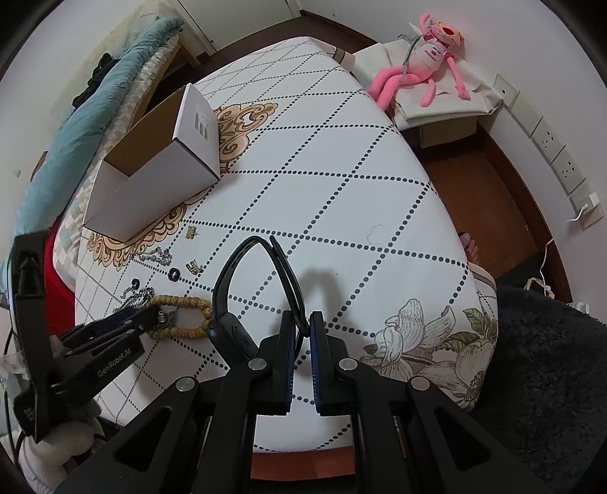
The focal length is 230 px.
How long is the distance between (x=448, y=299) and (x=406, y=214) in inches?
2.58

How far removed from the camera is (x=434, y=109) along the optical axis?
0.425 m

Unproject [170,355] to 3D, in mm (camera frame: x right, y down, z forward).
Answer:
(-124, 91, 182)

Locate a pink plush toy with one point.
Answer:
(425, 65)

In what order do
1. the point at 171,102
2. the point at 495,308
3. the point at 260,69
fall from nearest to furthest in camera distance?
the point at 495,308, the point at 171,102, the point at 260,69

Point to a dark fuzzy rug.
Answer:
[550,361]

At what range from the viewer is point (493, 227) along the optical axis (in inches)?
19.45

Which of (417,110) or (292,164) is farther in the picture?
(417,110)

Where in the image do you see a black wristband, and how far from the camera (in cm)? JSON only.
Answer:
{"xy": [243, 281], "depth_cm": 17.8}

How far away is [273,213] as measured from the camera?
186mm

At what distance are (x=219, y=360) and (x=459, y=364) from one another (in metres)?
0.177

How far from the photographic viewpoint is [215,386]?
0.066m

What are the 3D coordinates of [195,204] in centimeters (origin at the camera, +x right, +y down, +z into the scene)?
(-10.8, -5.5, 21.8)

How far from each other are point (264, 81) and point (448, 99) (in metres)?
0.511

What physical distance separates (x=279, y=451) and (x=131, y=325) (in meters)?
0.157

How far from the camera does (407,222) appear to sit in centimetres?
15.1

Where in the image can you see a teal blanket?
(114, 84)

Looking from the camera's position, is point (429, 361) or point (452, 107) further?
point (452, 107)

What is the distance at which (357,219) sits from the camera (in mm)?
164

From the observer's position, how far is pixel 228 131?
0.238 meters

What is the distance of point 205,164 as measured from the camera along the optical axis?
0.629 feet
